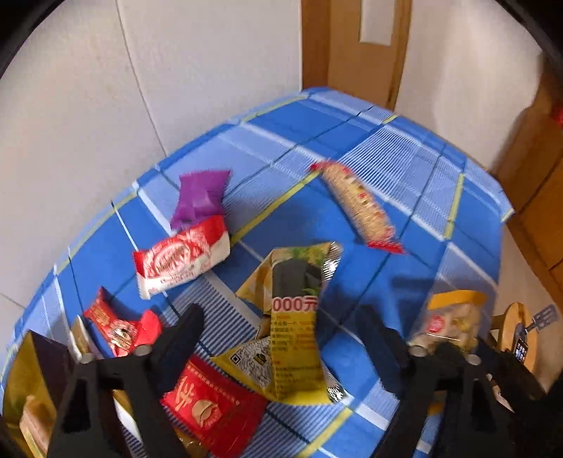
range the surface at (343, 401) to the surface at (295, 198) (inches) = 7
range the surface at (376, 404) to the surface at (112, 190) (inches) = 16
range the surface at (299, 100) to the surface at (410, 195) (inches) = 10
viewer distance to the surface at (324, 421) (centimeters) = 11
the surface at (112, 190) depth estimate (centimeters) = 24
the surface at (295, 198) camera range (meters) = 0.20
